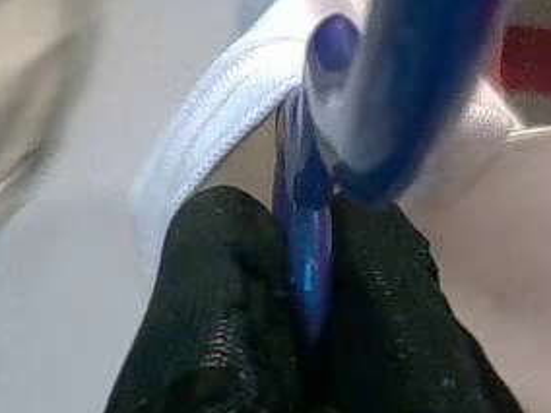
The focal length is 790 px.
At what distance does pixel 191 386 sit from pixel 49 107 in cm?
34.0

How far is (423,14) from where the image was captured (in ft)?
0.219

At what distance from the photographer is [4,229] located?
0.355 m

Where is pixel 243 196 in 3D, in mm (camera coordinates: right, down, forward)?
(-3, -1, 82)

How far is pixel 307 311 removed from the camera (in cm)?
7.2

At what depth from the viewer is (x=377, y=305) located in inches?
2.70

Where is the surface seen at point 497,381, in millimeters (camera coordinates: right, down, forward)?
(18, 14, 67)

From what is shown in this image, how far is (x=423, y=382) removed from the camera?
0.205 feet

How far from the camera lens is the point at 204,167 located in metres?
0.112

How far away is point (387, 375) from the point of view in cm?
6.3

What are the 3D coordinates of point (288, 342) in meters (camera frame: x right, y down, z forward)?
(0.001, 0.011, 0.068)

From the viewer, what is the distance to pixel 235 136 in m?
0.110

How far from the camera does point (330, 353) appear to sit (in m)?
0.069

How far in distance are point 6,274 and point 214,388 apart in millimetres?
298
